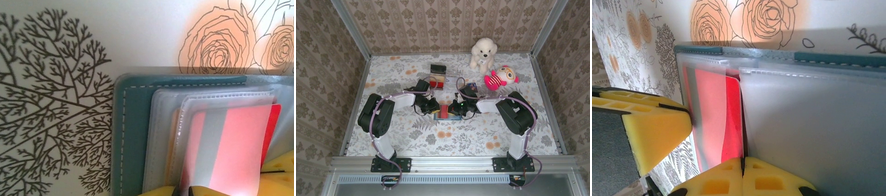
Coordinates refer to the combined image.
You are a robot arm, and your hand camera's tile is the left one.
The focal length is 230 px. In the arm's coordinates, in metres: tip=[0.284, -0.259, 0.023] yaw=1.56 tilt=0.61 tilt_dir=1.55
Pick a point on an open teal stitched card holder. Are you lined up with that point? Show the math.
Open teal stitched card holder: pixel (130, 141)
Going straight down, the gripper lands at: (182, 195)
Gap right in the picture ≈ -0.016 m
Gap up in the picture ≈ 0.029 m
Picture right, in the arm's axes = (cos(yaw), sin(yaw)) = (cos(1.56), sin(1.56)) = (0.011, 1.000)
Picture up, in the arm's axes = (-sin(yaw), cos(yaw)) = (-1.000, 0.011)
Move = gap right × picture right + gap up × picture up = -0.016 × (0.011, 1.000) + 0.029 × (-1.000, 0.011) = (-0.029, -0.016) m
Target = tip + move = (0.284, -0.259) + (-0.029, -0.016) = (0.255, -0.275) m
Length of the move = √((-0.029)² + (-0.016)²) = 0.033 m
Lined up (within 0.02 m)? 0.033 ≥ 0.02, so no
